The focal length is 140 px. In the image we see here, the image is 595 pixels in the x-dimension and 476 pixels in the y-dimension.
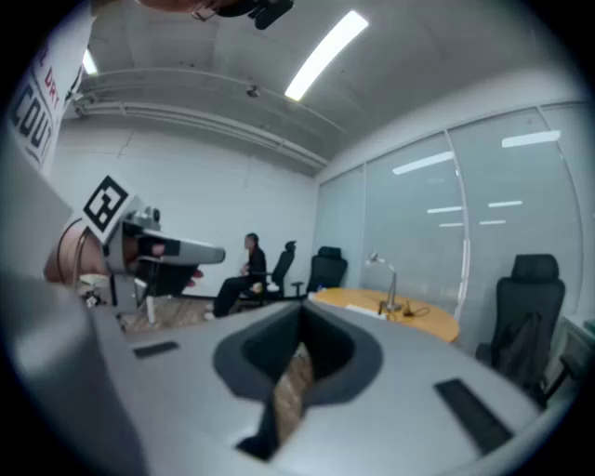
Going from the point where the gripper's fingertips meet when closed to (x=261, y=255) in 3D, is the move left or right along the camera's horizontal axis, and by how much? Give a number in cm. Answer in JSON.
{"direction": "left", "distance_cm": 49.8}

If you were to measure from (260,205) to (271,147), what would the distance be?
1.057 m

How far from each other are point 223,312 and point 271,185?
2.202 metres

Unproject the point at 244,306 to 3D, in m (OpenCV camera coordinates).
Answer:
(-0.868, 1.099, 1.886)

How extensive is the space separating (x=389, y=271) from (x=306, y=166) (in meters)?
2.600

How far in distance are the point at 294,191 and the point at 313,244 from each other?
1.097 metres

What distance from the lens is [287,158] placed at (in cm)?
272.4

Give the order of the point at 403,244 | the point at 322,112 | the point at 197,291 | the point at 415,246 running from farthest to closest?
1. the point at 322,112
2. the point at 197,291
3. the point at 403,244
4. the point at 415,246

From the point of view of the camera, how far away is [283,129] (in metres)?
2.473

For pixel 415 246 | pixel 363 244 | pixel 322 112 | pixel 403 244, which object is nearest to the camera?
pixel 415 246

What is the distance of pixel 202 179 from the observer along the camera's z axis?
196.1 centimetres

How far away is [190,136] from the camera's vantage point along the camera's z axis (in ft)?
6.015

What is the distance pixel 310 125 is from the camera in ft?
7.717

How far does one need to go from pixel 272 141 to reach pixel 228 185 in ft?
3.490

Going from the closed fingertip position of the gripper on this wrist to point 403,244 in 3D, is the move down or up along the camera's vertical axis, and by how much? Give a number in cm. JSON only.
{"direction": "down", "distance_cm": 5.9}

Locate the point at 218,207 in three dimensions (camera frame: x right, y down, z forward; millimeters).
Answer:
(-1351, -428, 2072)

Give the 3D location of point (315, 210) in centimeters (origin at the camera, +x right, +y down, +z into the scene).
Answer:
(28.0, -45.9, 270.2)

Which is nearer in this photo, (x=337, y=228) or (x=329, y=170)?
(x=337, y=228)

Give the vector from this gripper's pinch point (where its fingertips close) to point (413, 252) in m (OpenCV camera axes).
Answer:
(1.069, 0.123, 1.005)

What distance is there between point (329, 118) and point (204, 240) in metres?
3.144

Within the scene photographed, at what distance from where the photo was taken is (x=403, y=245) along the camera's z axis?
120.4cm

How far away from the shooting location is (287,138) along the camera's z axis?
2.507 meters

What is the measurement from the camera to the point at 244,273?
5.644ft

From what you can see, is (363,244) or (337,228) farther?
(337,228)

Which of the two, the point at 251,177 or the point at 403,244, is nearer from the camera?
the point at 403,244

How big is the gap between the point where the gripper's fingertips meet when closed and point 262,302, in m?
2.157

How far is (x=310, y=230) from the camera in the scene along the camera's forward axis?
2.788 m
